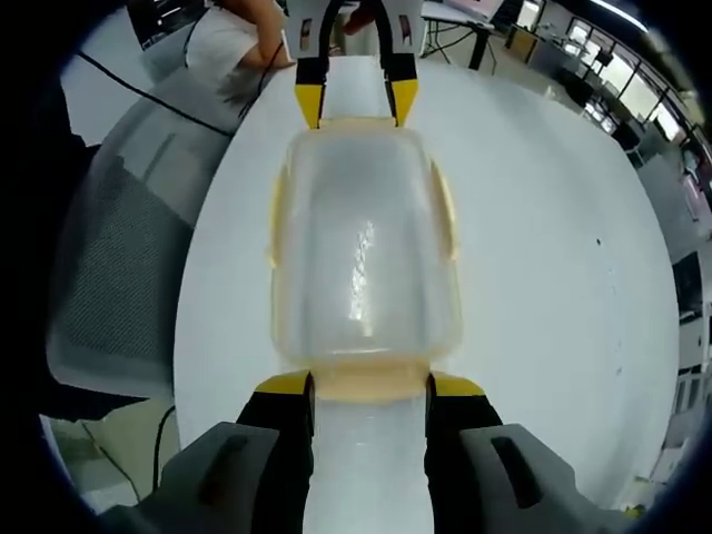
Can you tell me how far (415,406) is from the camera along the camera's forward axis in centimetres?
18.1

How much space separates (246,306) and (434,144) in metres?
0.303

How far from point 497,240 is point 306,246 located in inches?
7.90

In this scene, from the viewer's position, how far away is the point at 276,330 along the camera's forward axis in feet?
0.640

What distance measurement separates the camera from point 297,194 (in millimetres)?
209

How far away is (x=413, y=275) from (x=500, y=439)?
0.473 feet

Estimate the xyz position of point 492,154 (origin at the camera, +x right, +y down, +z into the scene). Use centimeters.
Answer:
(18.5, -17.0, 27.7)

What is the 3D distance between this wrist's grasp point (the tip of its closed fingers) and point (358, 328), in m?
0.047

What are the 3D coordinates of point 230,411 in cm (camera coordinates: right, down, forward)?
(-13.3, 13.9, 17.7)

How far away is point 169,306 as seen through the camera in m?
0.223

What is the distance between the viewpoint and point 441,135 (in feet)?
0.935

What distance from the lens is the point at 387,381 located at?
116 millimetres

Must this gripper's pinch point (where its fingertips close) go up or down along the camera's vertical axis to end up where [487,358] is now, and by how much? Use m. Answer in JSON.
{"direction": "down", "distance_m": 0.028}

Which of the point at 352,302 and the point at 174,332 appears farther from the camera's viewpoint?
the point at 174,332

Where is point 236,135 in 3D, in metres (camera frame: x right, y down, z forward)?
(-0.209, -0.222, 0.296)

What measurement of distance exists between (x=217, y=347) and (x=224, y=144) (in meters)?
0.319

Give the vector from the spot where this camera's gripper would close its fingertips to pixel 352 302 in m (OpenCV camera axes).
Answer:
(-0.021, -0.032, 0.050)

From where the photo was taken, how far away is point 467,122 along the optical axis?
0.300 metres

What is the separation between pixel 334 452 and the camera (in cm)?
16.7

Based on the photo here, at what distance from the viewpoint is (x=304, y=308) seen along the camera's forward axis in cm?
17.6

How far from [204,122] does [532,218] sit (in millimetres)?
499

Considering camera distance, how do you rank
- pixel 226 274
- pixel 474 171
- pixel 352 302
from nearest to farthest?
pixel 352 302, pixel 226 274, pixel 474 171

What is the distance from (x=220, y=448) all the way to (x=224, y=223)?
10.20 inches

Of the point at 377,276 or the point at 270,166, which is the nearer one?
the point at 377,276

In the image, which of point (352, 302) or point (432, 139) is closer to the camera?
point (352, 302)

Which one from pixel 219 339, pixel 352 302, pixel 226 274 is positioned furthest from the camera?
pixel 226 274

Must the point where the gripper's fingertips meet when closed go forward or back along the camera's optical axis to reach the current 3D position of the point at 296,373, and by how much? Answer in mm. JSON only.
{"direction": "back", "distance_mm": 26}
